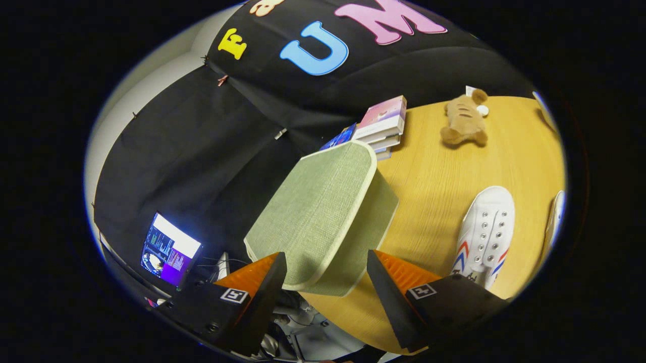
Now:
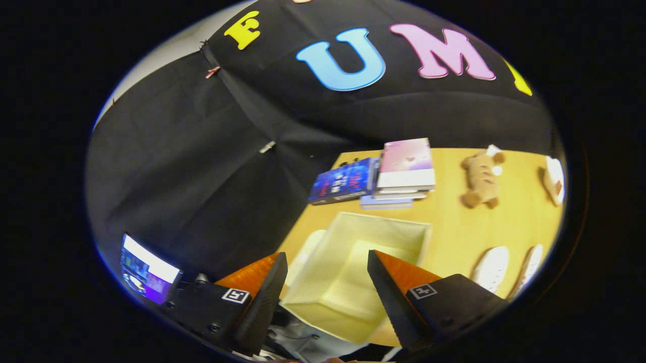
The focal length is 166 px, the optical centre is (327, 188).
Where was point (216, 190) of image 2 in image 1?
[238, 172]
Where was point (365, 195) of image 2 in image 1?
hidden
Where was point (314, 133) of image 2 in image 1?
[317, 115]
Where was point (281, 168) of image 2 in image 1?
[297, 151]
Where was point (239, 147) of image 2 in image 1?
[256, 137]
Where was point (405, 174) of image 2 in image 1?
[375, 124]
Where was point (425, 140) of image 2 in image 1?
[400, 97]
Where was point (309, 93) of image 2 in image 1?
[301, 82]
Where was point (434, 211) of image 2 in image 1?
[412, 158]
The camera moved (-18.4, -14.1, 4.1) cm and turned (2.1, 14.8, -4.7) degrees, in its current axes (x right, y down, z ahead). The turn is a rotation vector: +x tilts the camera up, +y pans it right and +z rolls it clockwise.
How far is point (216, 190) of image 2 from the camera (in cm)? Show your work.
Same point in image 1: (238, 172)
Lens distortion: too large to triangulate
Depth ~ 69.4 cm
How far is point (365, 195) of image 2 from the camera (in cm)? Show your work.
Same point in image 1: hidden, so can't triangulate
Depth ~ 52.2 cm
